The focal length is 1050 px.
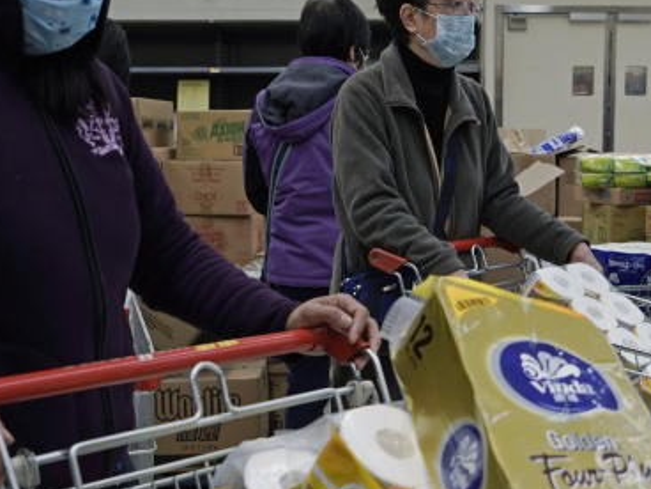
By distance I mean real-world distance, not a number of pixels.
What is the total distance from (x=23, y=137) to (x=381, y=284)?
1.35m

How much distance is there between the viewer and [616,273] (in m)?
2.53

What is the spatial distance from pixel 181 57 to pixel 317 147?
23.4 ft

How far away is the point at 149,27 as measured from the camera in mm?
10021

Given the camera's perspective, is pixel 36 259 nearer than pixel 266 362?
Yes

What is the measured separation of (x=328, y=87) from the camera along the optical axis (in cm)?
317

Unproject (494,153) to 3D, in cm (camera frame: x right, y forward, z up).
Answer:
(44, 267, 23)

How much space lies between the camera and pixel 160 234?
5.00ft

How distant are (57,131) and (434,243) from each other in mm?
1143

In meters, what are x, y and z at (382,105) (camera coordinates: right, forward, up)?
(0.14, 2.52, 0.33)

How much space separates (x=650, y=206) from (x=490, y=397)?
3.30 metres

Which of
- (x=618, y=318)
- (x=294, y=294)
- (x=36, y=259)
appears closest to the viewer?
(x=36, y=259)

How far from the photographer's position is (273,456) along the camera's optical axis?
1.08 meters

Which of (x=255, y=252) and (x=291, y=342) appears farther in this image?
(x=255, y=252)

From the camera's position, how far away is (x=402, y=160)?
2509 millimetres

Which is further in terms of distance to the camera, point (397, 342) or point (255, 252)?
point (255, 252)

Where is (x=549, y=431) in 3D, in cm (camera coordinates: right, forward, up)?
(19, 88, -16)

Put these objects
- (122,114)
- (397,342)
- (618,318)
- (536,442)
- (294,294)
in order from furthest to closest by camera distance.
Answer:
(294,294), (618,318), (122,114), (397,342), (536,442)

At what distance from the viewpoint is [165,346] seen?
3997 millimetres

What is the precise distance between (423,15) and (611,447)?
1.81m

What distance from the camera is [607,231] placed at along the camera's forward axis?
13.3 feet

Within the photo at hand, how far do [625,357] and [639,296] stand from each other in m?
0.37

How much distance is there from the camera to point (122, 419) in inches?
53.8
